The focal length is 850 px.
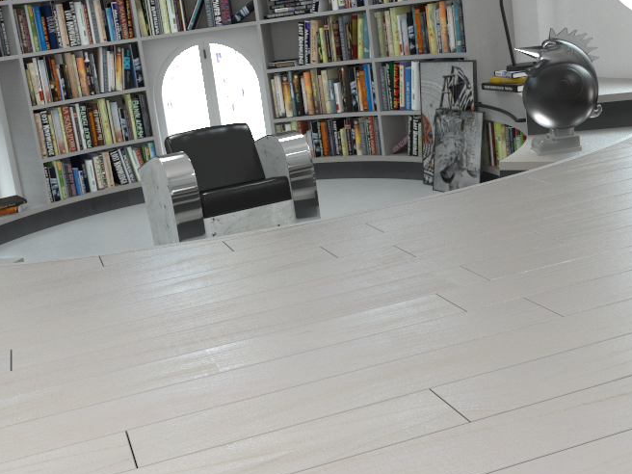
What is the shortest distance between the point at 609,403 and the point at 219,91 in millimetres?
31131

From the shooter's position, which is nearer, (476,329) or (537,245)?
(476,329)

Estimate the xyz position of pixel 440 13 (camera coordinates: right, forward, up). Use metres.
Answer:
(0.84, 5.72, 1.50)

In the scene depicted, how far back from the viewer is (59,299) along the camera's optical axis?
2103 millimetres

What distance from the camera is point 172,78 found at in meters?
30.8

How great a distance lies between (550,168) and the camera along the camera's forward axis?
2849 millimetres

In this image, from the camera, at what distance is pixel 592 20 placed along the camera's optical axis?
5015 millimetres

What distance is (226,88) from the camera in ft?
104

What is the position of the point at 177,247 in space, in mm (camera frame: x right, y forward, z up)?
(-400, 2455, -29)

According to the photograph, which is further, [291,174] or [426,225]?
[291,174]

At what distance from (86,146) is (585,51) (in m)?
3.93

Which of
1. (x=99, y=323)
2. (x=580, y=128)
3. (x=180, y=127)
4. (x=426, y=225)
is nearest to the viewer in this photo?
(x=99, y=323)

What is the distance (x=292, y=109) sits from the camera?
6.68 meters

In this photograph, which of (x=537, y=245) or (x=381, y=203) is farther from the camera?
(x=381, y=203)

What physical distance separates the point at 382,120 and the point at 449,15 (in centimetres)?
100

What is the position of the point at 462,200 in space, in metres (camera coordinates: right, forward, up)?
(0.44, 2.56, 0.11)

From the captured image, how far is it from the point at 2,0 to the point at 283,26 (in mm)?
2158

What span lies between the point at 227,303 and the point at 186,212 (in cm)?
257

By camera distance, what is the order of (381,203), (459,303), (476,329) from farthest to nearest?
(381,203) → (459,303) → (476,329)

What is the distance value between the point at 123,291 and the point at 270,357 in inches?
25.6

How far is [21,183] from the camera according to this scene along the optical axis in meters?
6.42

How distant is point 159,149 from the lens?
23.1 feet

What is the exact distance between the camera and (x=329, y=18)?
6.39 meters
